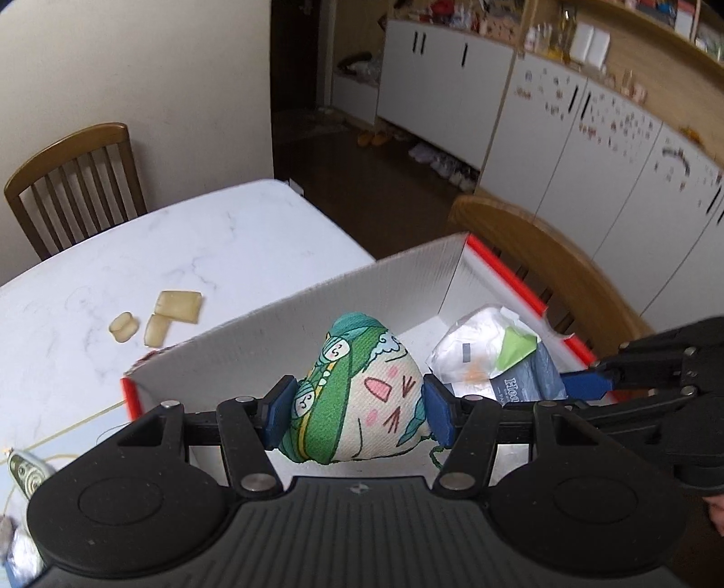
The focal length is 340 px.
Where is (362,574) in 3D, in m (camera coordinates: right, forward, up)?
(0.001, 0.038, -0.040)

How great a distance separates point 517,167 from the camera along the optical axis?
1605 mm

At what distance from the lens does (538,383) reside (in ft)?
0.537

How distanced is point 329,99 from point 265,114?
1.891 meters

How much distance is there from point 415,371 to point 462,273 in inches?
6.95

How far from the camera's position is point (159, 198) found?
1.035 metres

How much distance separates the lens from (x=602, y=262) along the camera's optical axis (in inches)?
55.42

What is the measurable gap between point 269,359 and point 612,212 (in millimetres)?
1704

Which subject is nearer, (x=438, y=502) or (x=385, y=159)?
(x=438, y=502)

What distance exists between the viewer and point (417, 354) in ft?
1.049

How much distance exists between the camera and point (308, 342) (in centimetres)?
25.2

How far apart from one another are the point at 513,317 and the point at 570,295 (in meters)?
0.321

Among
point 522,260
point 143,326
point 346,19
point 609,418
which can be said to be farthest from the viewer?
point 346,19

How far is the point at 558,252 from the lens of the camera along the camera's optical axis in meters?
0.427

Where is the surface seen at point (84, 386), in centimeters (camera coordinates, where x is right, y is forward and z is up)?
(-28.1, 25.4, -8.7)

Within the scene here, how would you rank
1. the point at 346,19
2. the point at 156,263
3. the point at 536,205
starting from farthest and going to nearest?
the point at 346,19
the point at 536,205
the point at 156,263

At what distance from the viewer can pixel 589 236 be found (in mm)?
1415

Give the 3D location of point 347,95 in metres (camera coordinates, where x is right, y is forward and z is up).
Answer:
(-0.097, 2.452, 1.720)

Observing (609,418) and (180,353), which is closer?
(609,418)

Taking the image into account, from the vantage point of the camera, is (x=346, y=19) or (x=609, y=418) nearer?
(x=609, y=418)

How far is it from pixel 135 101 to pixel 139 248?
770mm

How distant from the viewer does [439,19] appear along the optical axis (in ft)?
5.478

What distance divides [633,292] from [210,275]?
1.819m
